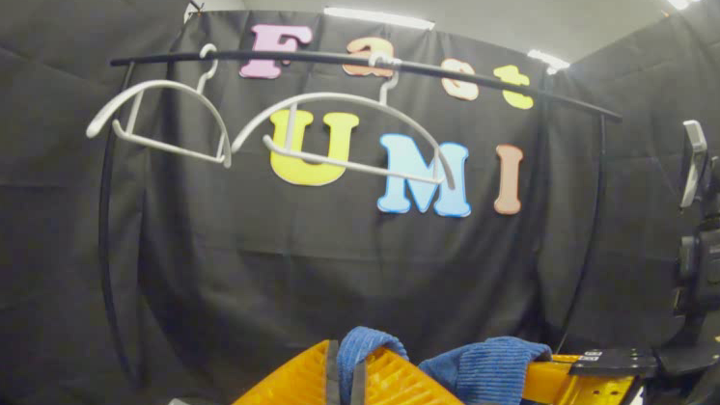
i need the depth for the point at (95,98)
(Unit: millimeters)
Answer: Maybe 688 mm.
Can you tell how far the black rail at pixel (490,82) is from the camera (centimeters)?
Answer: The depth is 43.8 cm.
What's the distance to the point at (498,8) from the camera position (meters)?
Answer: 2.028 m from the camera.
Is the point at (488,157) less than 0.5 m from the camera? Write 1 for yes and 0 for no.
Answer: 0
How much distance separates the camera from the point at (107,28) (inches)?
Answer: Depth: 25.0 in.
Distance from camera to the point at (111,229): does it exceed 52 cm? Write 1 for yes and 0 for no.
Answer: 1
